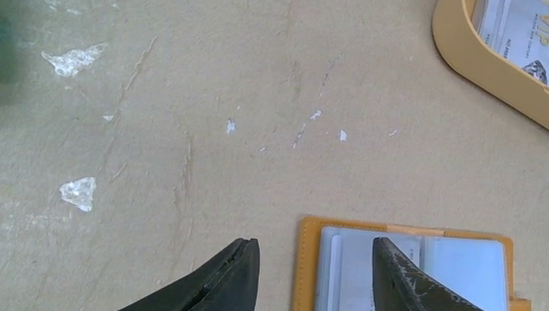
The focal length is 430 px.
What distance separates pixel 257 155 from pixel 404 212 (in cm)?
10.4

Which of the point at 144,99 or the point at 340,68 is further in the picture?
the point at 340,68

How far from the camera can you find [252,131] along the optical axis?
258mm

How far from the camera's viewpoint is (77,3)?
0.817 feet

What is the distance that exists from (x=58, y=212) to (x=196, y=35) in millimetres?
121

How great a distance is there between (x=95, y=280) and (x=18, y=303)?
3.3 centimetres

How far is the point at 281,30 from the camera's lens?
0.903 feet

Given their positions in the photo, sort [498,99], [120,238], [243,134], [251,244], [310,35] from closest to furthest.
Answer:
[251,244] → [120,238] → [243,134] → [310,35] → [498,99]

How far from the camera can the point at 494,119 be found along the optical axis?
11.99 inches

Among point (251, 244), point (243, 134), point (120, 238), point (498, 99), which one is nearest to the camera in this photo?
point (251, 244)

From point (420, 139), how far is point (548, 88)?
9.4 centimetres

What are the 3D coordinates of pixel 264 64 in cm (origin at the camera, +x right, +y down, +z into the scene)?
(-0.5, -5.5, 26.8)

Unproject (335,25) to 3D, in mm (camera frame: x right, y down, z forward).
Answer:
(41, -87, 286)

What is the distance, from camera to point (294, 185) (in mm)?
257

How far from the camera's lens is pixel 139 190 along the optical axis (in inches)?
9.32

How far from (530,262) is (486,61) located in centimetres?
15.2

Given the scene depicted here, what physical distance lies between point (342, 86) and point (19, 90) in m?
0.18

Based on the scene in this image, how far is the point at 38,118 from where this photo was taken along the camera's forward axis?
233 mm

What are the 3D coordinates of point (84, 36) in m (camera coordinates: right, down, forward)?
(-0.100, -0.063, 0.246)

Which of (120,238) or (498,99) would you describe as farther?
(498,99)

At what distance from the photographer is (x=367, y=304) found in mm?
238

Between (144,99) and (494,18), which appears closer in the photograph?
(144,99)

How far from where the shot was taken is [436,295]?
8.7 cm
